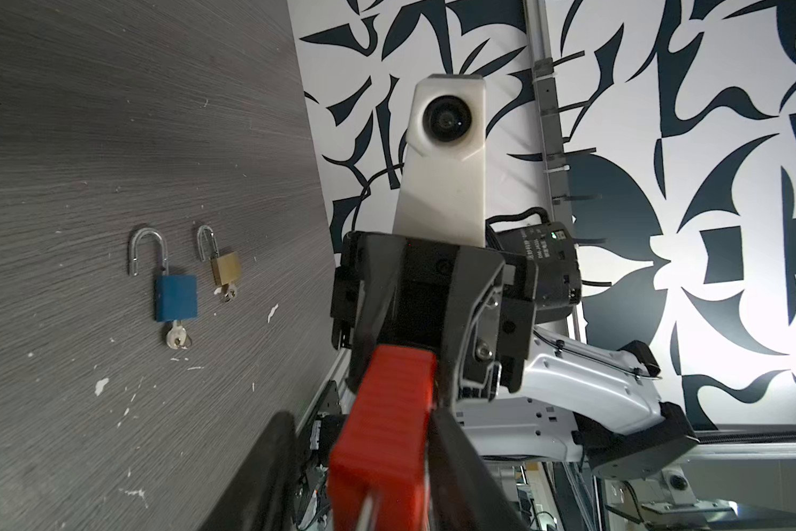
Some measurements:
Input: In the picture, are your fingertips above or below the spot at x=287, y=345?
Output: In the picture, the fingertips are below the spot at x=287, y=345.
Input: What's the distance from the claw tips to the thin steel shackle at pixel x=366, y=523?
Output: Distance is 2.7 cm.
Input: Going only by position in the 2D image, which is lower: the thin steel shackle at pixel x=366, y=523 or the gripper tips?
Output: In the 2D image, the thin steel shackle at pixel x=366, y=523 appears lower than the gripper tips.
